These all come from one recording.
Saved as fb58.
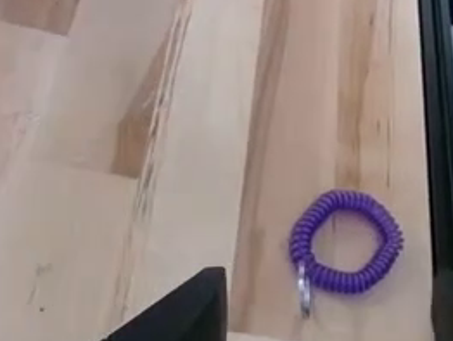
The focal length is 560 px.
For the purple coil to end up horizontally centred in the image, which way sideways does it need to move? left
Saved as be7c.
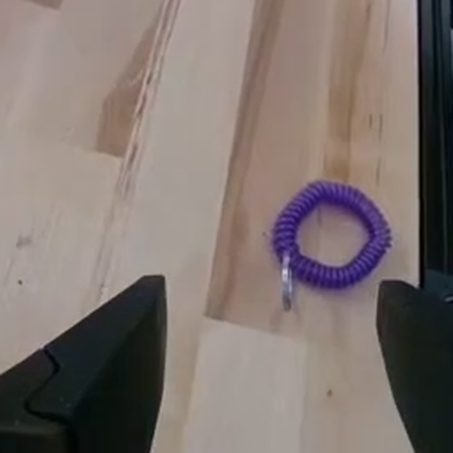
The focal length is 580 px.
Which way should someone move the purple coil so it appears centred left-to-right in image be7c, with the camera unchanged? left
